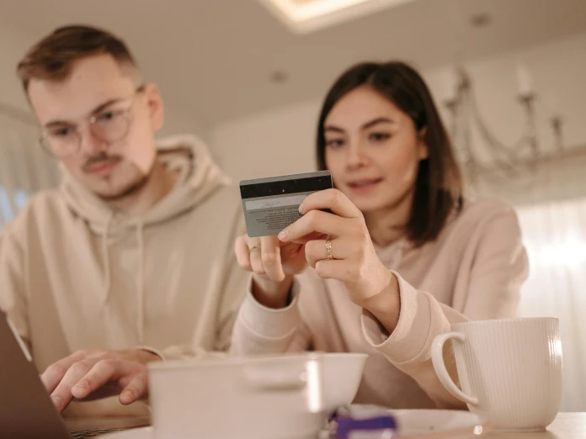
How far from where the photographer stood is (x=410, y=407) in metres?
0.83

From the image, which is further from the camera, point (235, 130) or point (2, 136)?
point (235, 130)

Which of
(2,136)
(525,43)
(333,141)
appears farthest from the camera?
(525,43)

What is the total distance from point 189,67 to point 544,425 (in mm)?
3255

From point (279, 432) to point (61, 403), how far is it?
28 cm

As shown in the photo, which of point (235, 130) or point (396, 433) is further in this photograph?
point (235, 130)

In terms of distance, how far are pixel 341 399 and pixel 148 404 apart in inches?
11.2

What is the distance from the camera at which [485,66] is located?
3.55 meters

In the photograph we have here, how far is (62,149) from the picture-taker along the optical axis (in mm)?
1123

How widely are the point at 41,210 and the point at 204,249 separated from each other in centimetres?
40

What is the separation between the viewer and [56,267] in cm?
120

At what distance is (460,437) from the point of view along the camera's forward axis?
0.40m

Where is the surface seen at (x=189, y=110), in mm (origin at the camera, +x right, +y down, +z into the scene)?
(-747, -784, 4018)

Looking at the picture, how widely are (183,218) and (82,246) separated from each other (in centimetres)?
22

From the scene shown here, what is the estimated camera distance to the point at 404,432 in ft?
1.43

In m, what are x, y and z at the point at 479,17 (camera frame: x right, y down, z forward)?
(1.00, -1.09, 3.01)

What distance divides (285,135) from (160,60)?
111 centimetres

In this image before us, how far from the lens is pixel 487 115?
352cm

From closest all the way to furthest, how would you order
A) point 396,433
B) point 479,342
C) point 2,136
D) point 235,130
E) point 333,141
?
point 396,433 < point 479,342 < point 333,141 < point 2,136 < point 235,130

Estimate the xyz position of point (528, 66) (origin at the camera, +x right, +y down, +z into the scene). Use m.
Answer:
(1.45, -0.94, 3.44)

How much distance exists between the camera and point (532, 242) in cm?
347

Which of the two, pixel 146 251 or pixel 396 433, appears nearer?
pixel 396 433

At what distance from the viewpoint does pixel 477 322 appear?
486 mm
